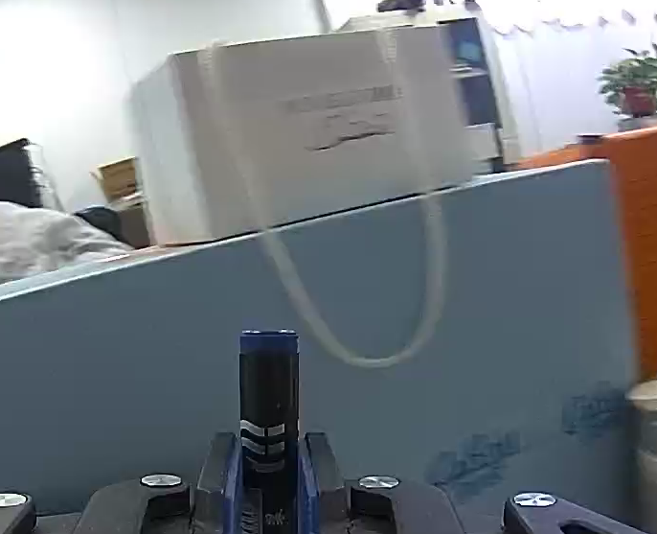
Input: How much farther into the scene does pixel x=486, y=39 lie than pixel x=399, y=314?
(1) 341.4 cm (2) 185.8 cm
Output: 1
Input: How much farther into the scene does pixel x=27, y=43 lie than pixel x=439, y=420?
(1) 191.1 cm (2) 321.1 cm
Output: 2
Input: How much farther into the scene does pixel x=59, y=458 lie than the blue cap at x=267, y=410?
(1) 35.0 cm (2) 16.3 cm
Output: 2
Input: How much farther into the scene does pixel x=47, y=57 lie than pixel x=396, y=361?
(1) 517.9 cm (2) 324.8 cm (3) 825.7 cm
Output: 2
Input: So how far is pixel x=439, y=420 from pixel x=486, y=39?
(1) 374.3 cm (2) 220.3 cm
Output: 1
